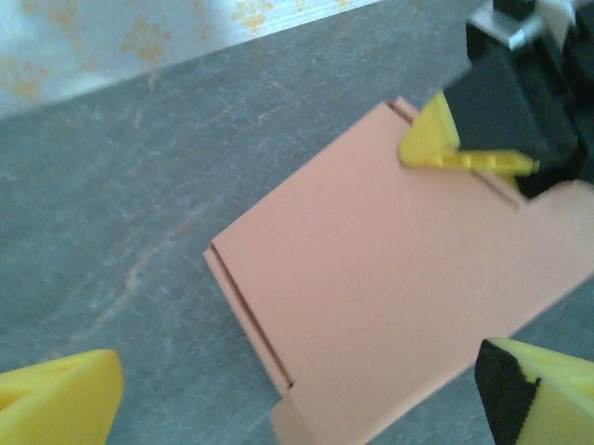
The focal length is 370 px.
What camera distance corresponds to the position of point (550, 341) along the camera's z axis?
0.860 ft

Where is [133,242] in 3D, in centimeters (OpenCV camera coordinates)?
(-13.8, 1.7, 31.6)

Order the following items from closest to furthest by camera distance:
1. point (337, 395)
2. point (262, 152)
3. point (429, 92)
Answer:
point (337, 395) → point (262, 152) → point (429, 92)

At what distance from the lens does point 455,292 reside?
167mm

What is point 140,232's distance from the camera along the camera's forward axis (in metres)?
0.322

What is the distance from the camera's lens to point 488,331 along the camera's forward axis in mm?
156

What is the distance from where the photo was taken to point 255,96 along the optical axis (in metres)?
0.427

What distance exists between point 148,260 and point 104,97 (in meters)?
0.243

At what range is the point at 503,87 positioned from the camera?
0.170 meters

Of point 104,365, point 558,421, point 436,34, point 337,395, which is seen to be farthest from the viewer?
point 436,34

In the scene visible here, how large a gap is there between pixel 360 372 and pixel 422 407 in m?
0.103

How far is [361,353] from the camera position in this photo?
0.566ft

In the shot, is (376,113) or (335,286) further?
(376,113)

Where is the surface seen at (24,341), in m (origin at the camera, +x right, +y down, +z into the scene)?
(-0.199, 0.088, 0.268)

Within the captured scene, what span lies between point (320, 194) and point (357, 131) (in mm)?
47

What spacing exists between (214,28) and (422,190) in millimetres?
395

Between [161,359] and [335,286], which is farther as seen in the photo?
[161,359]

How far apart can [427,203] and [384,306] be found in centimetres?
5.8

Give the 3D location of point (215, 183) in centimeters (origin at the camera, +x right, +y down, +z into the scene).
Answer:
(-7.4, -3.9, 35.3)

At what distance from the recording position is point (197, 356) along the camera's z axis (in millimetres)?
260

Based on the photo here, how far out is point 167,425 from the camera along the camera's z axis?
23.6 centimetres

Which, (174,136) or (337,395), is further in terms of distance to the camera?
(174,136)

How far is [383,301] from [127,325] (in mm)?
198
